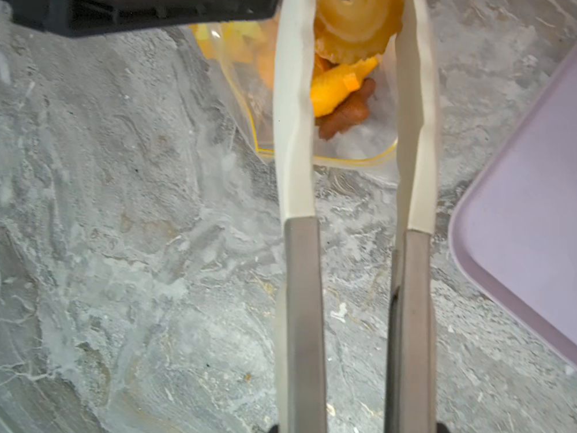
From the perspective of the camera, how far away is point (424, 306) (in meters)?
0.07

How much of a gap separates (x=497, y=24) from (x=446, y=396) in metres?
0.24

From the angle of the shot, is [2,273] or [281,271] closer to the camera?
[281,271]

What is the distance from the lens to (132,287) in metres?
0.36

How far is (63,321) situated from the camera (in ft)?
1.29

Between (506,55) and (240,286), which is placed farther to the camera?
(240,286)

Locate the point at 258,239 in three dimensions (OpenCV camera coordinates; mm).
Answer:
(-21, 18, 316)

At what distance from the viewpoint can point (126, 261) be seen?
368 mm

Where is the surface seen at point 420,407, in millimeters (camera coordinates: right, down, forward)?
(25, 33, 68)

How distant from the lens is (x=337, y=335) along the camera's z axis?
0.29 m

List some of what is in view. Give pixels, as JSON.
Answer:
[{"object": "round swirled orange cookie", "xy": [356, 4]}]

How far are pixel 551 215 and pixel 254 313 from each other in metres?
0.23

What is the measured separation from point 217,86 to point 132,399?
257mm

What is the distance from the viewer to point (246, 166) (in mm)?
323

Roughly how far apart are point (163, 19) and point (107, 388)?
0.32 meters

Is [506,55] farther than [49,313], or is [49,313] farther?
[49,313]

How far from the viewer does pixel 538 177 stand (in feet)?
0.76

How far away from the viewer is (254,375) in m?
0.31
